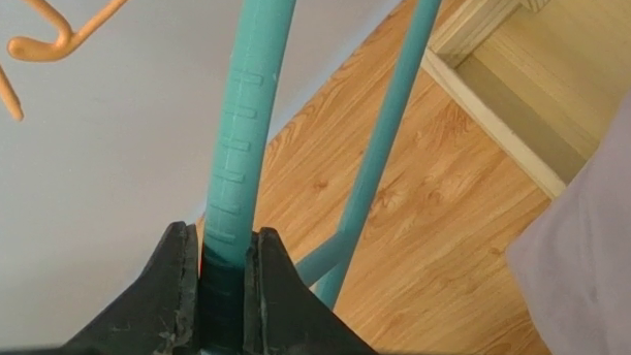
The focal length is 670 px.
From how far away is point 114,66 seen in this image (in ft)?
1.919

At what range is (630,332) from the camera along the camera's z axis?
45.4 cm

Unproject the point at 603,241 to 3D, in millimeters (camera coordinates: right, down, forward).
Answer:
(188, 42, 466)

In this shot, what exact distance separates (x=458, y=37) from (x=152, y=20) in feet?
0.898

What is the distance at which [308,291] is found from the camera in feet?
0.340

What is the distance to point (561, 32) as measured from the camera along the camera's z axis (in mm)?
604

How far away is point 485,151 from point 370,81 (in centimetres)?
14.8

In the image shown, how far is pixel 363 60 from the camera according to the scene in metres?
0.718

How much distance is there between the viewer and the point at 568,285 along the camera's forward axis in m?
0.528

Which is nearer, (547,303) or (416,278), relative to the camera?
(547,303)

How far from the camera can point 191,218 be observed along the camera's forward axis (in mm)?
809

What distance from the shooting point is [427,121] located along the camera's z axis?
66.2 cm

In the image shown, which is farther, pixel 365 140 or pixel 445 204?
pixel 365 140

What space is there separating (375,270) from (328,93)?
20.1 cm

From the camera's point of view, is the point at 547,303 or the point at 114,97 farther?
the point at 114,97

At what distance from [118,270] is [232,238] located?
73.6 centimetres

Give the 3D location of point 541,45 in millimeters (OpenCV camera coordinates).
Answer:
(195, -116, 610)

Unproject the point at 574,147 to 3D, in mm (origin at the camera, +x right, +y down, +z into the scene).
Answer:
(210, -25, 578)

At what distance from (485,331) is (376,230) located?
140mm

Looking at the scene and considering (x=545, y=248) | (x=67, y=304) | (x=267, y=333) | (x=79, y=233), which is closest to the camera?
(x=267, y=333)

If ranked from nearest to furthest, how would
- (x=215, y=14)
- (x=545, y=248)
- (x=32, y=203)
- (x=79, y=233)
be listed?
(x=545, y=248) → (x=215, y=14) → (x=32, y=203) → (x=79, y=233)

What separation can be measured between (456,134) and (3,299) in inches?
21.01

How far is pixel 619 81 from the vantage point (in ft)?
1.869
